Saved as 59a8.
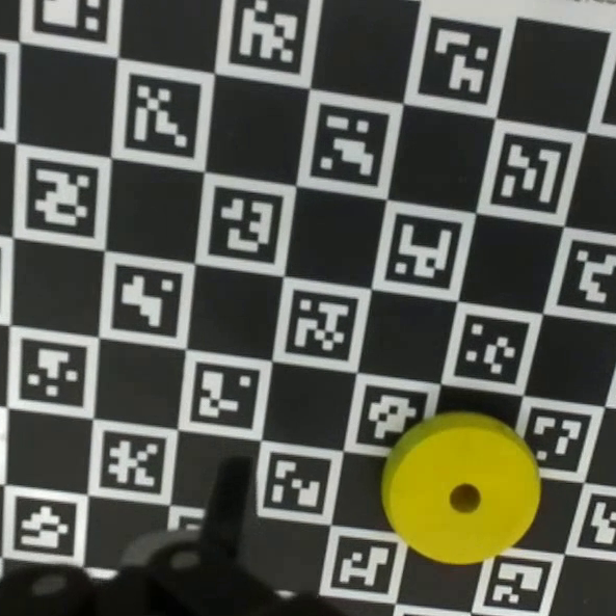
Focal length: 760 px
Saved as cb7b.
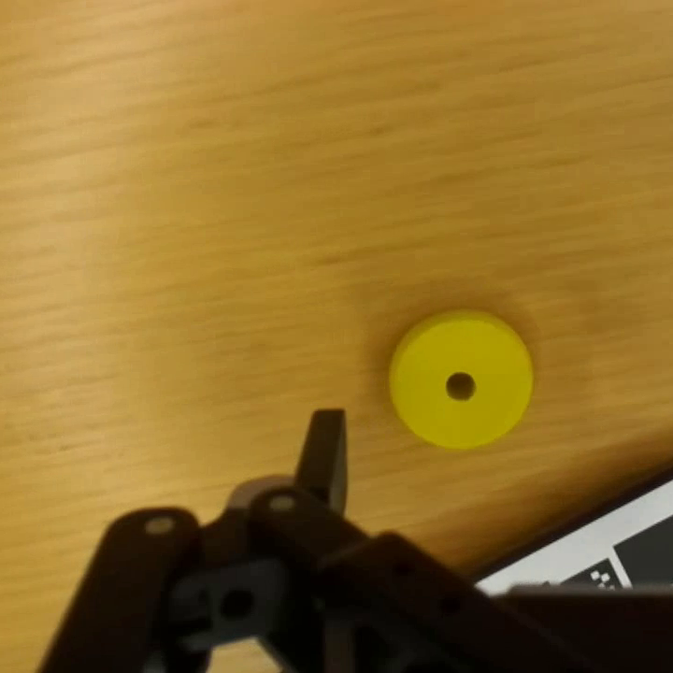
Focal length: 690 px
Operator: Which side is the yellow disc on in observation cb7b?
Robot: right
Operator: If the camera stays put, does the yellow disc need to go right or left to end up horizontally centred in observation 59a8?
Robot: left
